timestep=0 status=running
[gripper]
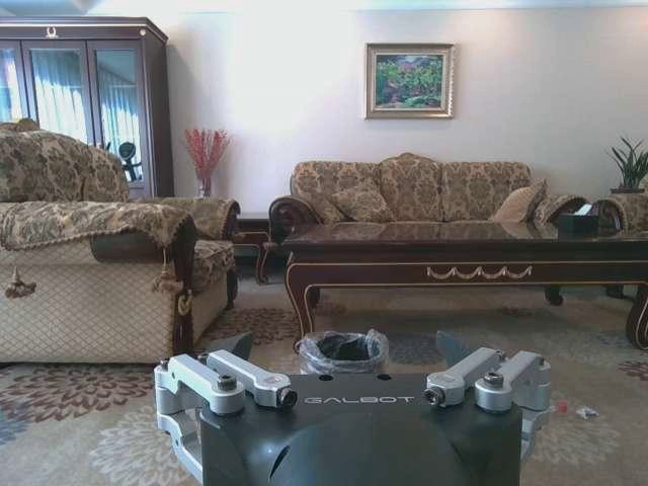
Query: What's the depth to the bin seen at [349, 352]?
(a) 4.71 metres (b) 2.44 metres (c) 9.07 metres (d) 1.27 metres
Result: (d) 1.27 metres
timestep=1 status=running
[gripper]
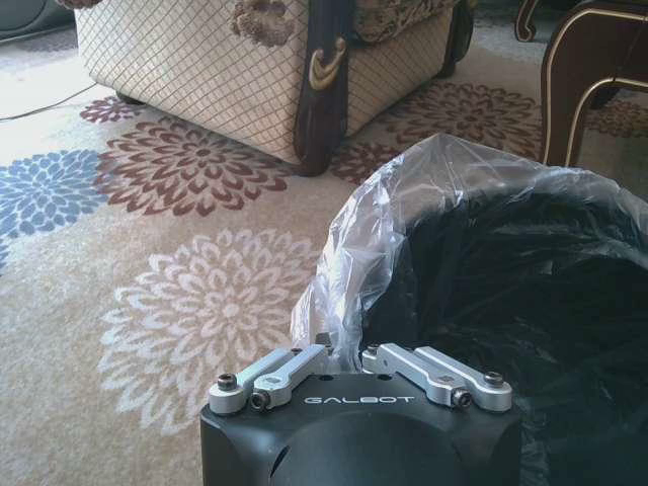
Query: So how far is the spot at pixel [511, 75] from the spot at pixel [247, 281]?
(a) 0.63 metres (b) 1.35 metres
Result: (b) 1.35 metres
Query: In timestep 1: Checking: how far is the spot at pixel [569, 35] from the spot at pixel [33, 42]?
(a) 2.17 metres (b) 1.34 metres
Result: (a) 2.17 metres
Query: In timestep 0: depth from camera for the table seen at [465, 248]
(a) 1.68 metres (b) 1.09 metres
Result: (a) 1.68 metres
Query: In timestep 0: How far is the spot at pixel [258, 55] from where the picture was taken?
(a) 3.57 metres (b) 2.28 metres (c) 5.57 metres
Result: (a) 3.57 metres
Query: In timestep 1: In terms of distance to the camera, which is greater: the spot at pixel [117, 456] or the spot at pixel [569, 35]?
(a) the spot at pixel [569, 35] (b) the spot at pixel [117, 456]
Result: (a) the spot at pixel [569, 35]
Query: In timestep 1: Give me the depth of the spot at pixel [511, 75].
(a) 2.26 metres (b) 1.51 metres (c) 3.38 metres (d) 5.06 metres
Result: (b) 1.51 metres
